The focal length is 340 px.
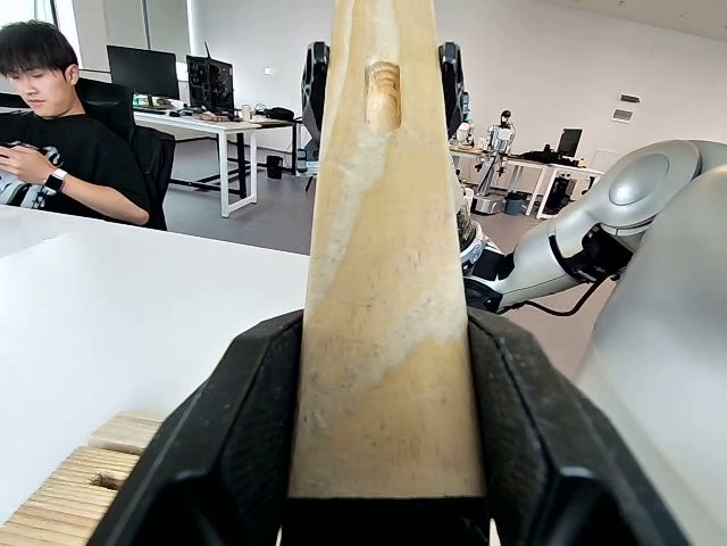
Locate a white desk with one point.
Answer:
(215, 127)

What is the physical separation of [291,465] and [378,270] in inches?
1.81

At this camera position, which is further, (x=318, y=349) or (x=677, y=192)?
(x=677, y=192)

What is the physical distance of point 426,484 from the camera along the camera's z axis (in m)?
0.07

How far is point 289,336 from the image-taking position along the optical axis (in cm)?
7.5

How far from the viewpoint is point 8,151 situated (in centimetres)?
85.1

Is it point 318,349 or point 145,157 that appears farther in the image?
point 145,157

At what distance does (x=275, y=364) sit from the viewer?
0.07 meters

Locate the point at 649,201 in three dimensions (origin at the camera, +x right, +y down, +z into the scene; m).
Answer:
(0.243, -0.081, 0.302)

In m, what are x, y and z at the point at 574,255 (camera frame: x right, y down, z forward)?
(0.211, -0.041, 0.361)

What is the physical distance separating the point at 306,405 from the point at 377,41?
11.4 cm

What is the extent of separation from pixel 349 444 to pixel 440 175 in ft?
0.23

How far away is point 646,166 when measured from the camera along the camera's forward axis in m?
0.31

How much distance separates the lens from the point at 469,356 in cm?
7.8

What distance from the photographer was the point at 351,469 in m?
0.07

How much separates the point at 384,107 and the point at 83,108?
1.30 m

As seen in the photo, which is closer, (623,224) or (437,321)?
(437,321)

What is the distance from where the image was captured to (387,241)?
85 millimetres
